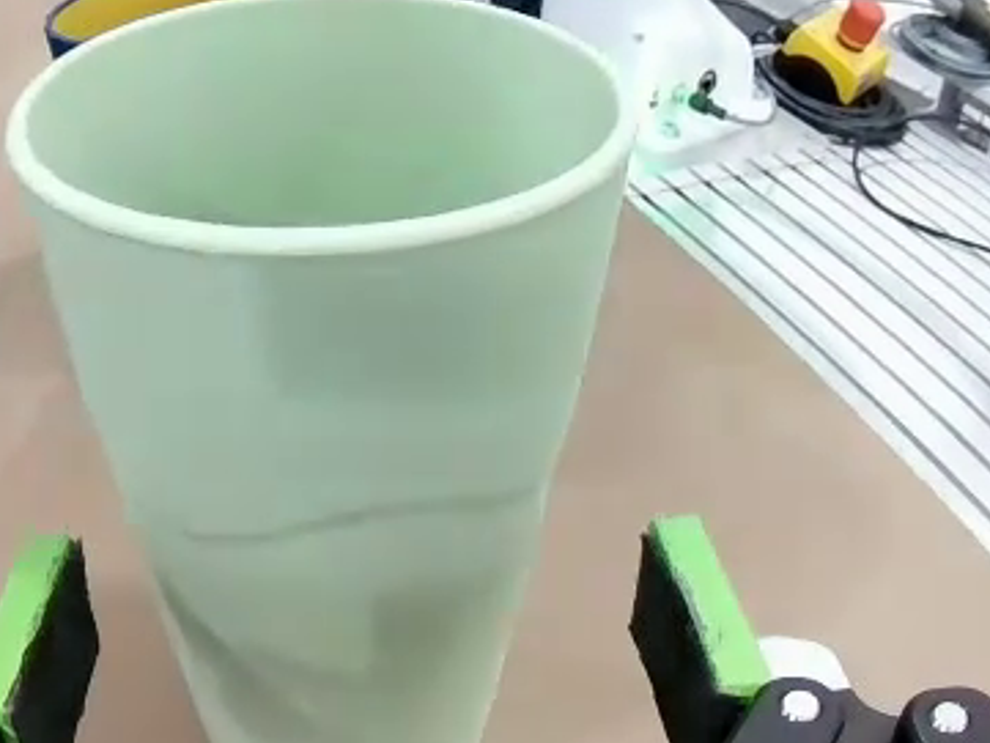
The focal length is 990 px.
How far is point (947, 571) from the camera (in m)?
0.249
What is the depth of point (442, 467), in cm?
12.3
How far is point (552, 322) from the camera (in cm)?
12.0
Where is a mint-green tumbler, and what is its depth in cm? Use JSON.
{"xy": [220, 253], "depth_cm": 9.9}
